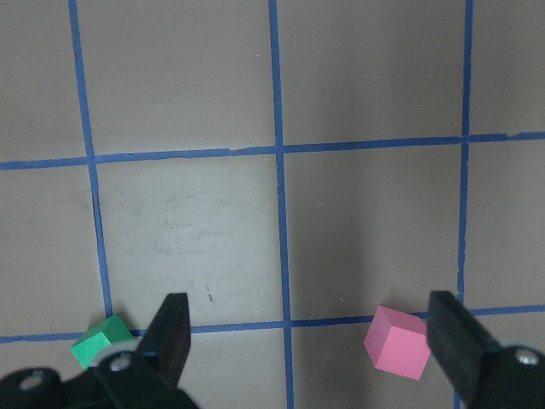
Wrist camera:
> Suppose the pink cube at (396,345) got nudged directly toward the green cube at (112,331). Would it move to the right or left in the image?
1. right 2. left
2
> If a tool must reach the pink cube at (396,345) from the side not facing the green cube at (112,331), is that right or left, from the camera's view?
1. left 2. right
2
